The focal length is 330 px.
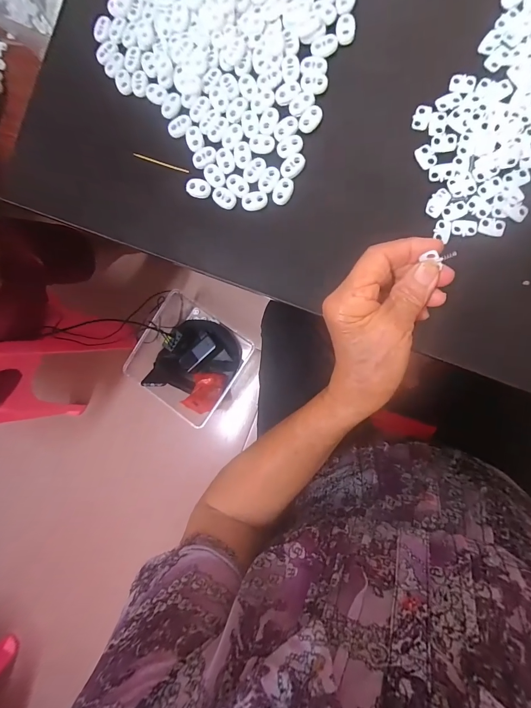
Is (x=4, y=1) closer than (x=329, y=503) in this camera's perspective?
No

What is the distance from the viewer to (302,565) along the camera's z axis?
0.252m

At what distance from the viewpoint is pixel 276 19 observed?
28.3 cm

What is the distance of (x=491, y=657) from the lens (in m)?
0.180

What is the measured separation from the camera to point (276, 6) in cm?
28.1

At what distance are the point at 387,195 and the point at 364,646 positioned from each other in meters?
0.314

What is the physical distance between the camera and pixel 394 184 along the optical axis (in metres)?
0.273

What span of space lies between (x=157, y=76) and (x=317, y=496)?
0.435 metres

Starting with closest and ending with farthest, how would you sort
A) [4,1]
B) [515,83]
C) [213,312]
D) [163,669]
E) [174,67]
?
[163,669]
[515,83]
[174,67]
[4,1]
[213,312]

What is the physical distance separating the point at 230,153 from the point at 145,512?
2.062 meters

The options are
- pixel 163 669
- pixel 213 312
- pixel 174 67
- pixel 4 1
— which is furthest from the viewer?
pixel 213 312

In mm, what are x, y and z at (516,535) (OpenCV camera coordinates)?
(224, 162, 295)

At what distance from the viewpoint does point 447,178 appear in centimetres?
26.4

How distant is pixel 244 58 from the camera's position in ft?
0.946

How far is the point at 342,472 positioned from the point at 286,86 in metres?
0.375

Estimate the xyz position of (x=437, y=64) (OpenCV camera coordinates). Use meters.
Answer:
(0.139, -0.234, 0.267)

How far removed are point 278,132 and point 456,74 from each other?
0.482 ft

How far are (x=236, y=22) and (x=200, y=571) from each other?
1.487ft

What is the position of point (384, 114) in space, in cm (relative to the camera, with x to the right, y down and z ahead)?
(9.8, -19.8, 27.5)

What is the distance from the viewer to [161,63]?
29.7cm

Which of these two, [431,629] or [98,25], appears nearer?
[431,629]

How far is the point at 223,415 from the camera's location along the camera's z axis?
1.455 m

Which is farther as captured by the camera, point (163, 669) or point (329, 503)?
point (329, 503)
